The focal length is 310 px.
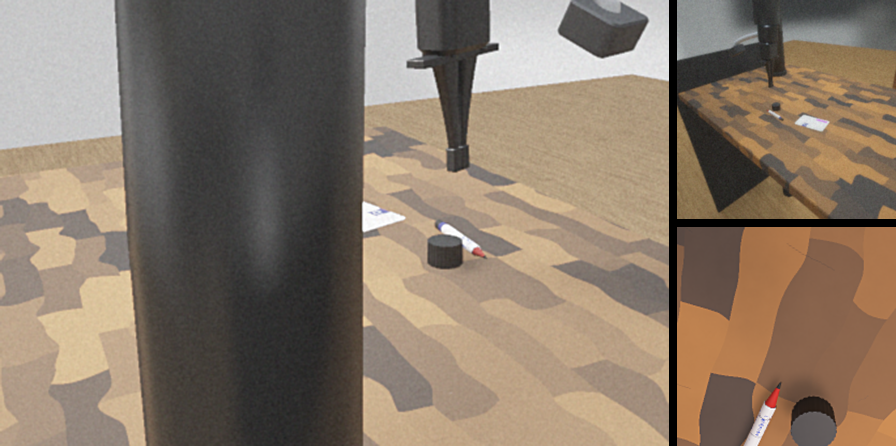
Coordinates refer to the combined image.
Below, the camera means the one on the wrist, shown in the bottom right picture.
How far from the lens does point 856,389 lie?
195 millimetres

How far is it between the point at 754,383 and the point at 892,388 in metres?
0.089

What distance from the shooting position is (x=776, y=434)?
209 mm

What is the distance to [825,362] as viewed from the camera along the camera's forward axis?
0.191m

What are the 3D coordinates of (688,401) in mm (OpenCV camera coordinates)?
(-65, 44, 204)

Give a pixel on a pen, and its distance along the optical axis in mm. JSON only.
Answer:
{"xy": [754, 436], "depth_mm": 200}

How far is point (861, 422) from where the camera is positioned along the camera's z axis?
202 mm

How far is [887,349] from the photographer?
18.6 centimetres

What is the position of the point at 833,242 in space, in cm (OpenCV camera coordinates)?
(2.5, -4.9, 17.0)

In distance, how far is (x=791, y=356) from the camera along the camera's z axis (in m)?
0.191

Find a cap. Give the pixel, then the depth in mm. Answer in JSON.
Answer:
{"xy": [812, 423], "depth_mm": 182}

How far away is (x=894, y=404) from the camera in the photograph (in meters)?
0.197

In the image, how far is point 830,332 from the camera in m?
0.185
